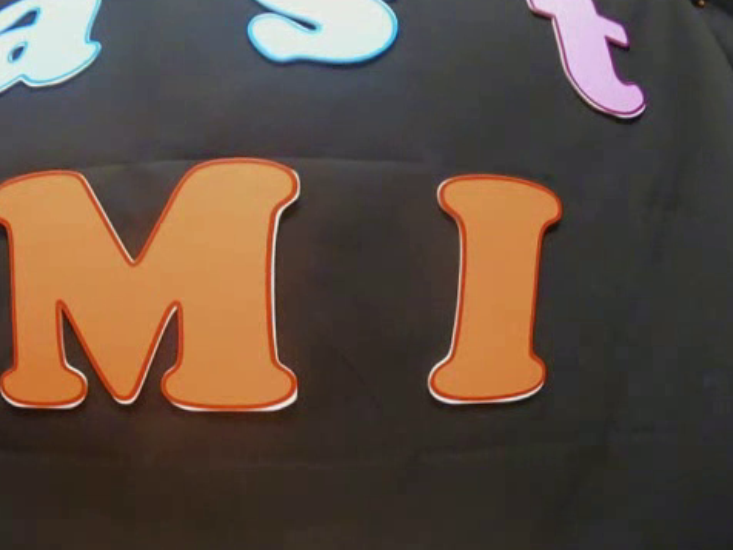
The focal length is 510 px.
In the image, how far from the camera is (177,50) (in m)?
0.523

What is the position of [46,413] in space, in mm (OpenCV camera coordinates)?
(-373, 171, 472)

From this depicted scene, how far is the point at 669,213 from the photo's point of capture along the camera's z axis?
25.68 inches

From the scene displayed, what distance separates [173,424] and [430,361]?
1.009 ft

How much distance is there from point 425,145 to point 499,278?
19.5 centimetres

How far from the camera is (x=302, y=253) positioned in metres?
0.538

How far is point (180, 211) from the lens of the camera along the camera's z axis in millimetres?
511

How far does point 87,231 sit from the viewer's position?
0.488m

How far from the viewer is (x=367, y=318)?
21.65 inches

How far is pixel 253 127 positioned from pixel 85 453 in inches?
18.83

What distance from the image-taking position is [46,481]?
1.538ft

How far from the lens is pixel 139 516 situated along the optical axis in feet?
1.616

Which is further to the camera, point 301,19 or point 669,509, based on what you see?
point 669,509

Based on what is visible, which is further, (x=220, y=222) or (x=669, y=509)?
(x=669, y=509)

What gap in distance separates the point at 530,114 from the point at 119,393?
25.34 inches

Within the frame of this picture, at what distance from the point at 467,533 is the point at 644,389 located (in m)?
0.350

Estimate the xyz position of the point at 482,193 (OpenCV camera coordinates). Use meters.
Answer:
(0.140, -0.114, 0.580)

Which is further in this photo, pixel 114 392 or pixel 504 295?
pixel 504 295

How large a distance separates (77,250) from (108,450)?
270 millimetres

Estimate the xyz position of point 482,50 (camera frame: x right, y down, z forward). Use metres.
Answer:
(0.167, -0.353, 0.601)

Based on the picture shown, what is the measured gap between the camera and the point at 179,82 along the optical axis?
1.711ft
